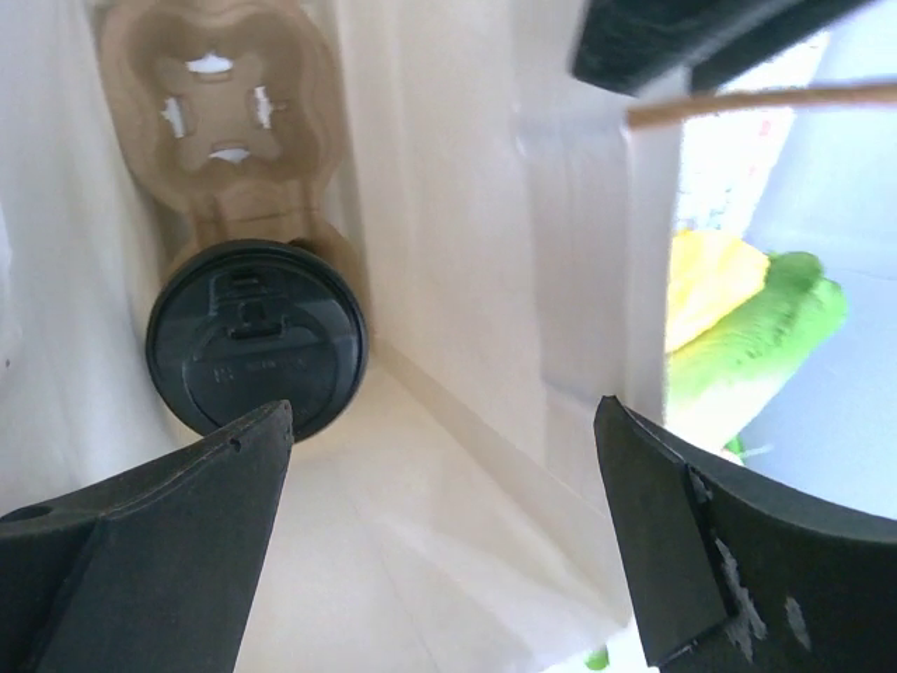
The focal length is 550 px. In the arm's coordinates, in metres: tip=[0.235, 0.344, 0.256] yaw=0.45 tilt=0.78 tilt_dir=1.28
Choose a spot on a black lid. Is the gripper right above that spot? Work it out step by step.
Black lid: at (257, 323)
Where the gripper would land: (313, 325)
Error right in the image ≈ -0.022 m
Error up in the image ≈ 0.004 m
Image right, in the arm's axes = (cos(yaw), sin(yaw)) = (cos(0.45), sin(0.45)) = (0.900, 0.435)
Image up, in the arm's axes = (-sin(yaw), cos(yaw)) = (-0.435, 0.900)
Move = error right × image right + error up × image up = -0.022 × (0.900, 0.435) + 0.004 × (-0.435, 0.900) = (-0.022, -0.006) m
New position = tip + move = (0.235, 0.344) + (-0.022, -0.006) = (0.213, 0.338) m
Length of the move = √((-0.022)² + (-0.006)²) = 0.023 m
Lined up (within 0.02 m)? 0.023 ≥ 0.02, so no
